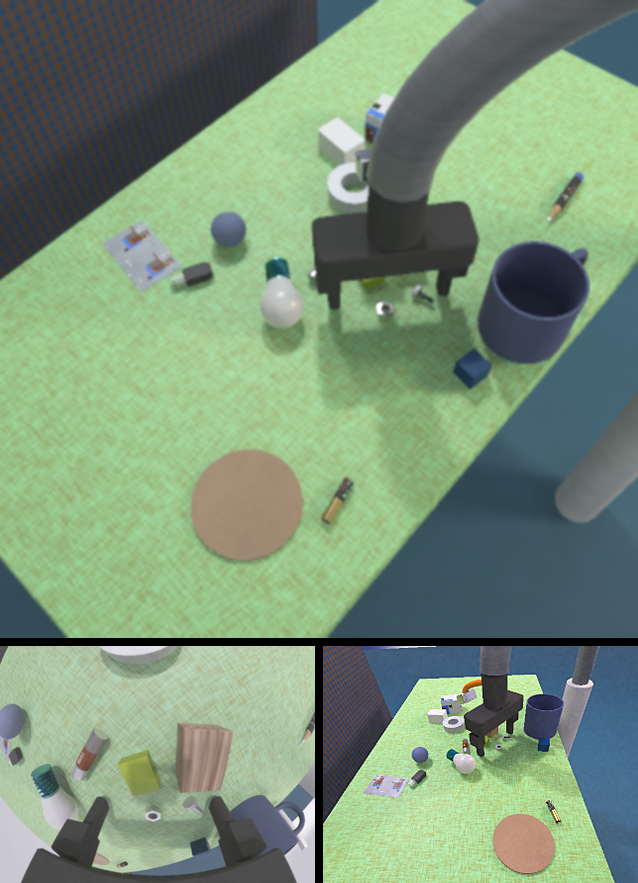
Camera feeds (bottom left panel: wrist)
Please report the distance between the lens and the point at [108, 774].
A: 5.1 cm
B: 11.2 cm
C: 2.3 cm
B

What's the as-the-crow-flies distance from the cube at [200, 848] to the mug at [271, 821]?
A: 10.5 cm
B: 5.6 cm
A

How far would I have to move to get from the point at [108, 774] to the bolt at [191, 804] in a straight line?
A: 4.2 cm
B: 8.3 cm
B

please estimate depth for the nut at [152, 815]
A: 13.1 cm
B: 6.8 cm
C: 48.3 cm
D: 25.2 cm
A

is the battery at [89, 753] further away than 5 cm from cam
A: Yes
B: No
A

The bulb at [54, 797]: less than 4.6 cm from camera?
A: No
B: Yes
A

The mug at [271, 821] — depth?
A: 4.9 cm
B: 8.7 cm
B

